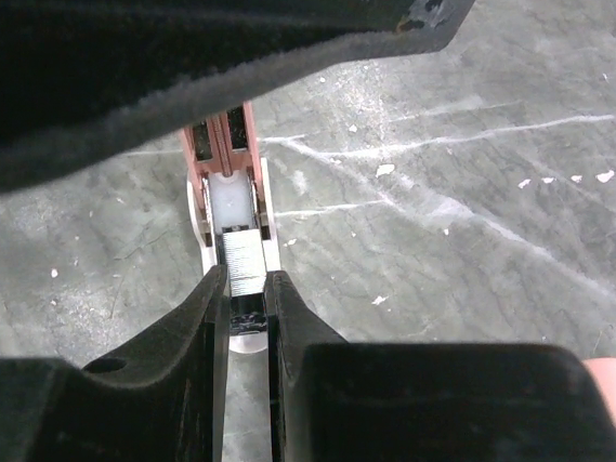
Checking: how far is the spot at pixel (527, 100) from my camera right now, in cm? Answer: 18.7 cm.
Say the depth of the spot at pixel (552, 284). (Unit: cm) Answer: 17.8 cm.
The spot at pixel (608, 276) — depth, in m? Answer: 0.180 m.
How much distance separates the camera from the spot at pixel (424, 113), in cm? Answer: 18.4 cm.
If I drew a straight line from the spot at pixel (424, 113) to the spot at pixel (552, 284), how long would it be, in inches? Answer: 3.1 in.
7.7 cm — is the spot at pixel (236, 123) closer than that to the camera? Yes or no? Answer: No.
